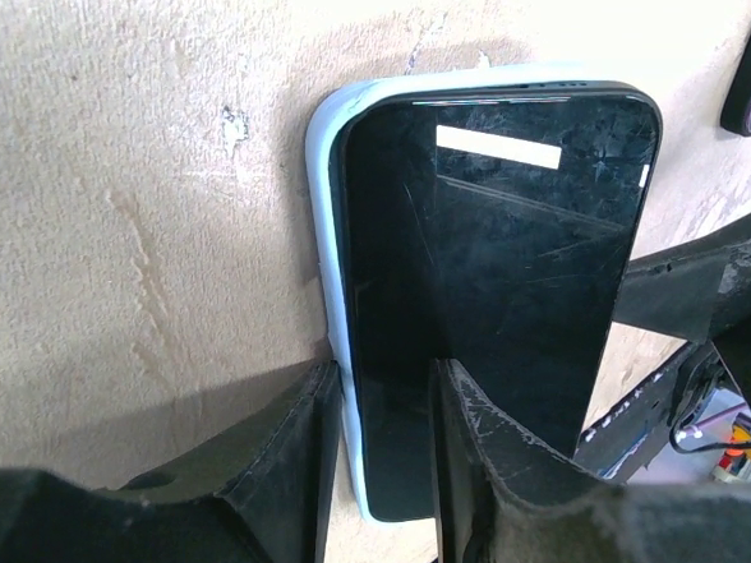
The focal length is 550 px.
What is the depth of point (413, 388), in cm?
15.0
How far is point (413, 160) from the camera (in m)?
0.114
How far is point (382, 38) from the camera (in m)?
0.119
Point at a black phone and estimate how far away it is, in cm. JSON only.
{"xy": [488, 190], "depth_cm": 12.2}
